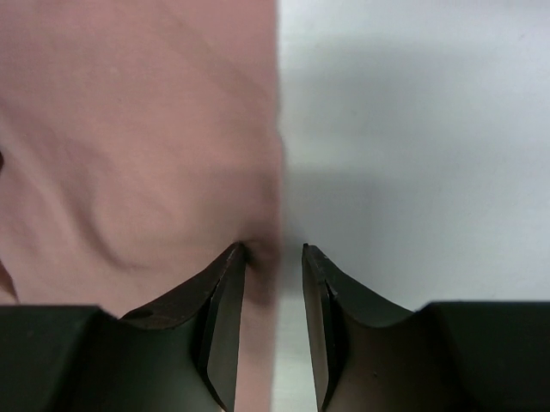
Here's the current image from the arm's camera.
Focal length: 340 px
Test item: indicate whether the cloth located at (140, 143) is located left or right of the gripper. Left!
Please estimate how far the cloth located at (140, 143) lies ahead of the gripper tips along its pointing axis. Around 2.5 centimetres to go.
